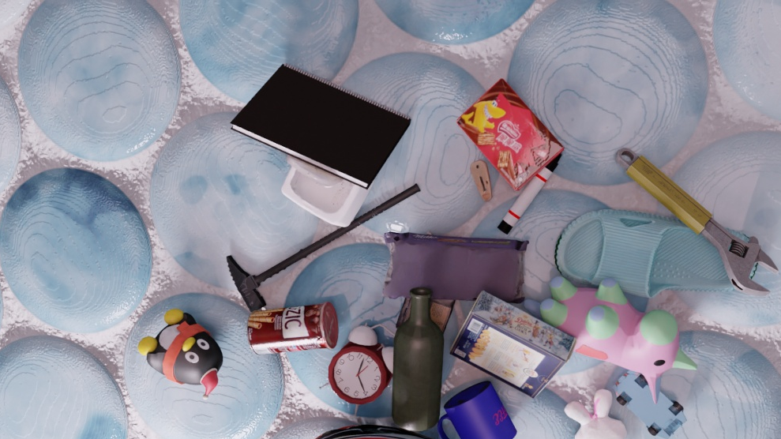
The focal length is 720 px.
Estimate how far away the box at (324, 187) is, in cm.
101.5
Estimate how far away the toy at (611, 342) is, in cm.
100.7
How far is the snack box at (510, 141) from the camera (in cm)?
101.4
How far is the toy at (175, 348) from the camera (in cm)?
111.2
